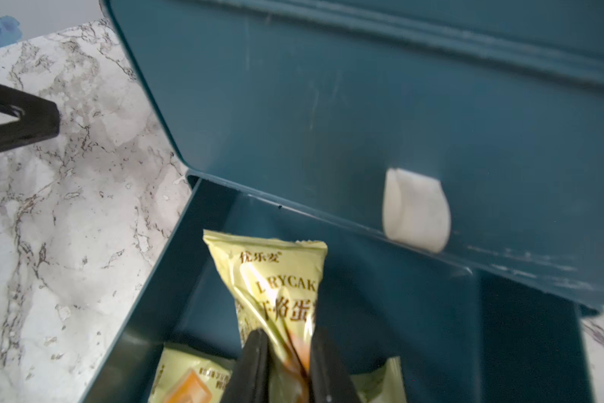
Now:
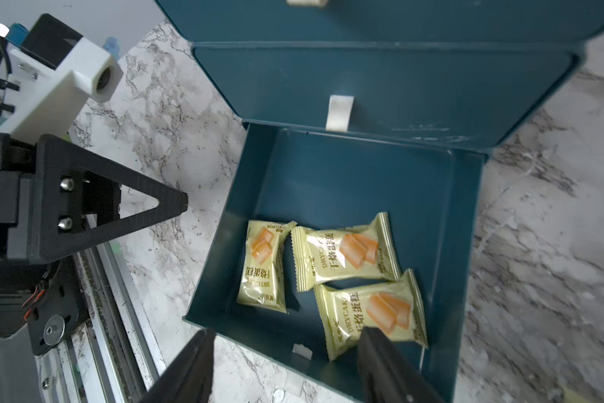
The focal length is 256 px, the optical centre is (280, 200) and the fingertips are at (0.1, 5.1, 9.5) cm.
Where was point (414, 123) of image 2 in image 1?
[517, 248]
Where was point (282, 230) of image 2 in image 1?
[226, 385]
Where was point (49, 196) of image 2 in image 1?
out of view
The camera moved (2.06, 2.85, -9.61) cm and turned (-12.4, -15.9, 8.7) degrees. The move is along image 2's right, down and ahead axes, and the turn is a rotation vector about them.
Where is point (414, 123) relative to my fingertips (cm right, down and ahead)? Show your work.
Same point in image 1: (517, 248)
Lens distortion: small
Without the rotation = (517, 248) rotated by (12.4, 15.9, -8.7) degrees = (702, 142)
Disparity in x = 702 - 414 = 288 px
Pixels from centre = 702 - 280 = 422 px
Depth = (focal length · move right - pixels from centre · move ahead) / disparity = (256 · 2.06 - 422 · (-9.61)) / 288 = (527.36 - (-4055.42)) / 288 = 4582.78 / 288 = 15.9 cm
Right of the camera ≈ 8.3 cm
Down from the camera ≈ -4.5 cm
Offset = (right, down, depth) - fingertips = (8.3, -4.5, 15.9) - (0.1, 5.1, 9.5) = (8.2, -9.6, 6.4) cm
Would closing now pinch that exact spot? no
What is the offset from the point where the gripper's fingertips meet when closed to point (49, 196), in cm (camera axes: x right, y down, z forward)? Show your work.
Same point in image 1: out of view, so can't triangulate
Depth by eye ≈ 13.1 cm
Right of the camera = (x - centre x) · depth / focal length = (49 - 280) · 13.1 / 256 = -11.8 cm
Down from the camera = (y - centre y) · depth / focal length = (196 - 200) · 13.1 / 256 = -0.2 cm
Offset = (right, down, depth) - fingertips = (-11.8, -0.2, 13.1) - (0.1, 5.1, 9.5) = (-11.9, -5.3, 3.6) cm
Would closing now pinch that exact spot? no
